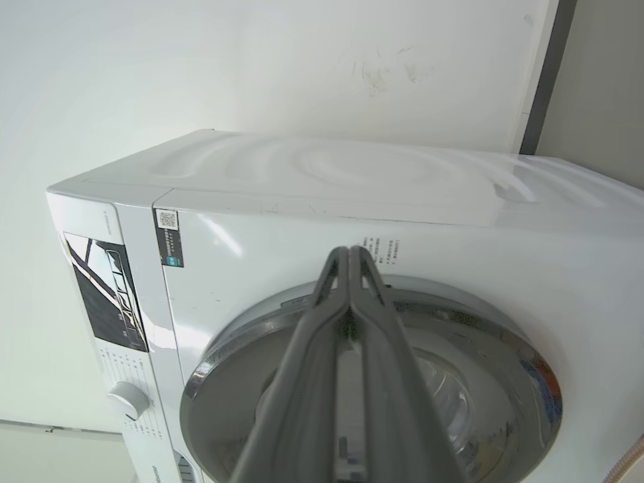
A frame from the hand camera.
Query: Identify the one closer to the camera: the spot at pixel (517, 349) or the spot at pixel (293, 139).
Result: Looks like the spot at pixel (517, 349).
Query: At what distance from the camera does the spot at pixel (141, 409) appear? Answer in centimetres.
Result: The camera is 47.6 centimeters from the spot at pixel (141, 409).
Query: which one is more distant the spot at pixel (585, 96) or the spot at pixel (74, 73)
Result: Looks like the spot at pixel (74, 73).
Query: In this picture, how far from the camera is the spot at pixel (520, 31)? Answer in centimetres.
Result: It's about 73.7 centimeters away.
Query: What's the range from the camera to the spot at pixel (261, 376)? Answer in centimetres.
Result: It's about 39.6 centimeters away.
